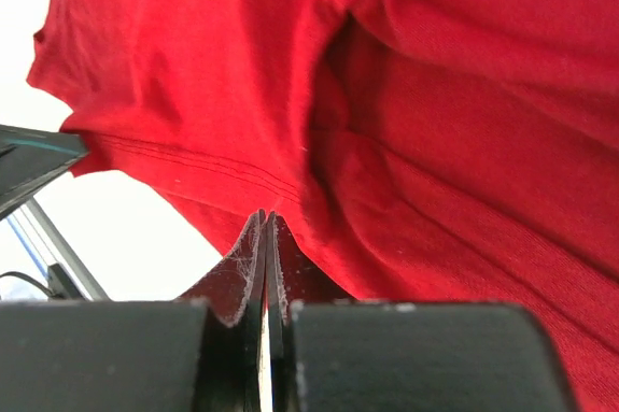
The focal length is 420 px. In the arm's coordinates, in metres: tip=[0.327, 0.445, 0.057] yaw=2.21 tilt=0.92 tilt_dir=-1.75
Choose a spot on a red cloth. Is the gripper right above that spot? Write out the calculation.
Red cloth: pixel (393, 77)
Where the gripper would land: (302, 209)
Offset right in the picture ≈ 0.027 m
Offset up in the picture ≈ 0.050 m
Picture right, in the arm's axes = (cos(yaw), sin(yaw)) = (cos(2.21), sin(2.21)) = (-0.597, 0.803)
Picture up, in the arm's axes = (-sin(yaw), cos(yaw)) = (-0.803, -0.597)
Move = offset right × picture right + offset up × picture up = 0.027 × (-0.597, 0.803) + 0.050 × (-0.803, -0.597) = (-0.056, -0.008) m
Target = tip + move = (0.327, 0.445) + (-0.056, -0.008) = (0.271, 0.437) m
Length of the move = √((-0.056)² + (-0.008)²) = 0.057 m
Lined up (within 0.02 m)? 0.057 ≥ 0.02, so no
